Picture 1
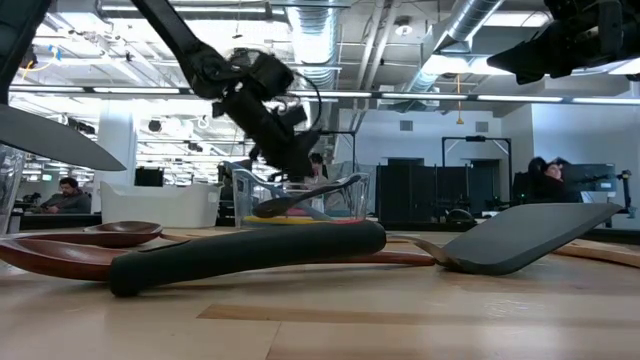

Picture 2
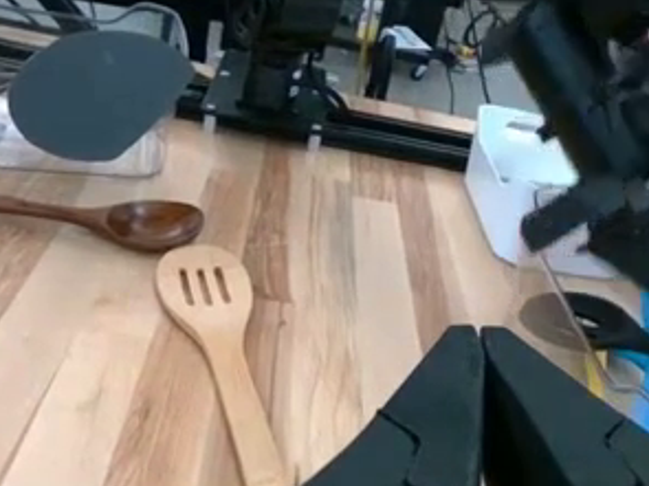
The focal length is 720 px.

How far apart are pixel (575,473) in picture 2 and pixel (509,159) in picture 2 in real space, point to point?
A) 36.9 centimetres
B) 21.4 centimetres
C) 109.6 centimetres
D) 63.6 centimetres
D) 63.6 centimetres

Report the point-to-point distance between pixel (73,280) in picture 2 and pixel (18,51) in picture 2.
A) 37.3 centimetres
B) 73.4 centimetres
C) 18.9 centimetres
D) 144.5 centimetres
A) 37.3 centimetres

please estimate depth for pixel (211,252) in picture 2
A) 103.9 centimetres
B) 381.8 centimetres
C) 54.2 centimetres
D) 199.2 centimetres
C) 54.2 centimetres

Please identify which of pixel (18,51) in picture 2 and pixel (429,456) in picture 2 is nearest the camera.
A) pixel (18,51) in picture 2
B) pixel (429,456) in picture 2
B) pixel (429,456) in picture 2

